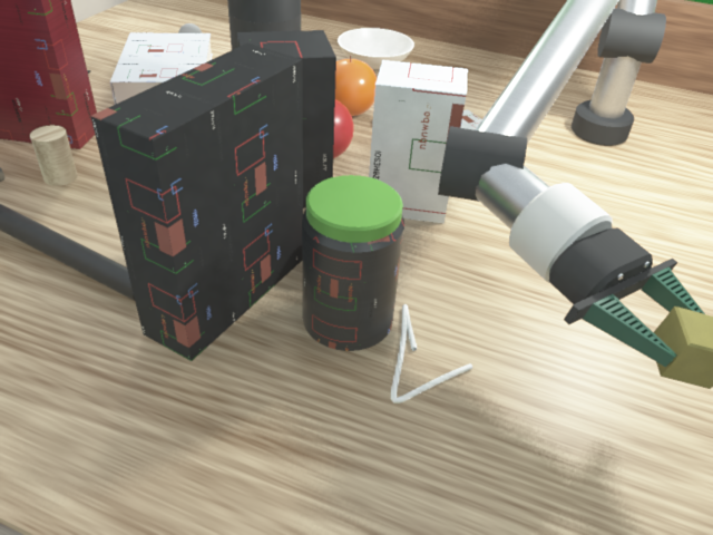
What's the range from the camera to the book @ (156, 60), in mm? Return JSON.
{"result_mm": 940}
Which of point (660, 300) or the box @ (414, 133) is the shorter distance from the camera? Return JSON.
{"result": "point (660, 300)"}
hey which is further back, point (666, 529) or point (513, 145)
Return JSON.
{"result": "point (513, 145)"}
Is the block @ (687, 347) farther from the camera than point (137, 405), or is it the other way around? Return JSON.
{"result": "point (137, 405)"}
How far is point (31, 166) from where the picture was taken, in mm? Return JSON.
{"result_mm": 767}
